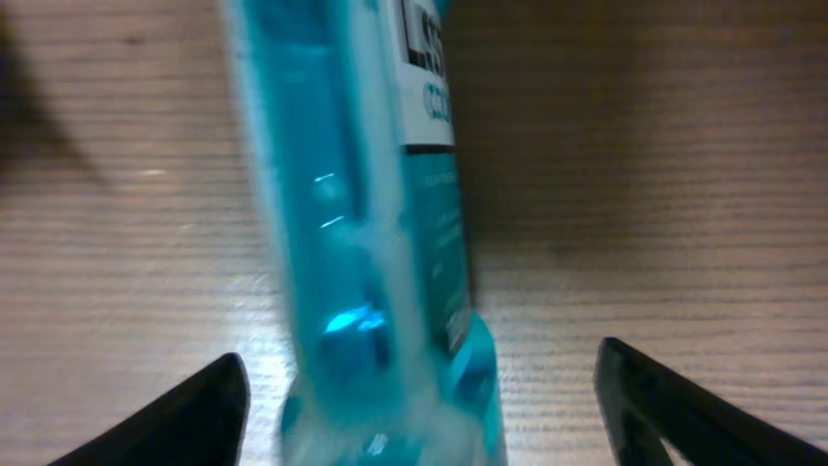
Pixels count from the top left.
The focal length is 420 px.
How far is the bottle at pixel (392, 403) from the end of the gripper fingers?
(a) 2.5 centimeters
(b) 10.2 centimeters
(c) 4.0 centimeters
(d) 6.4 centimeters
c
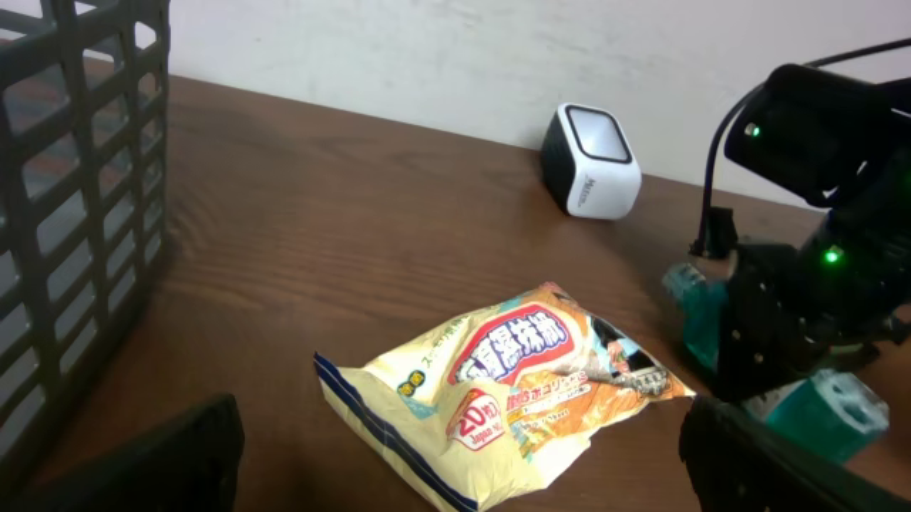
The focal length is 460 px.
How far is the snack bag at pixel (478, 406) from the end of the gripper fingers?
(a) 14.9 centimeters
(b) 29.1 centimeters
a
